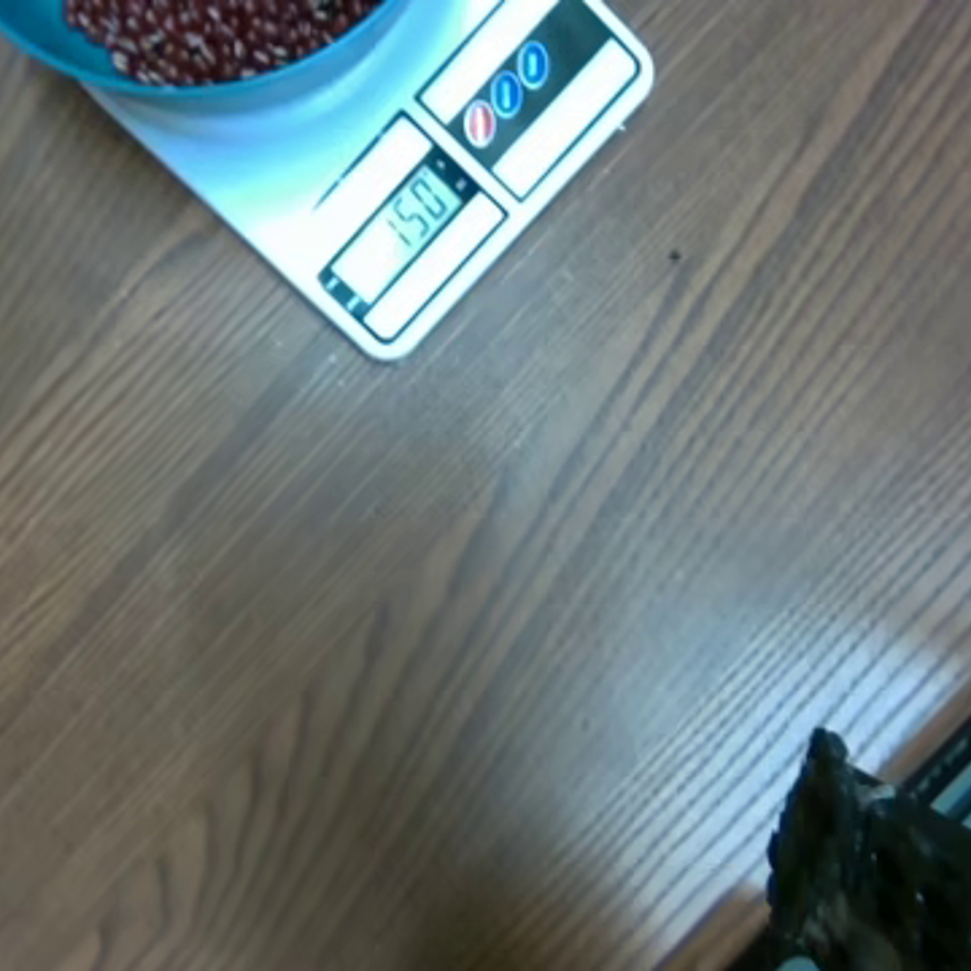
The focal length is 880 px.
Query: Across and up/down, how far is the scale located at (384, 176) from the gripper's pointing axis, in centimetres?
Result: right: 0.2, up: 3.3
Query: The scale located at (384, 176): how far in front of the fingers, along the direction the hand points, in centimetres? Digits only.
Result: 27.5
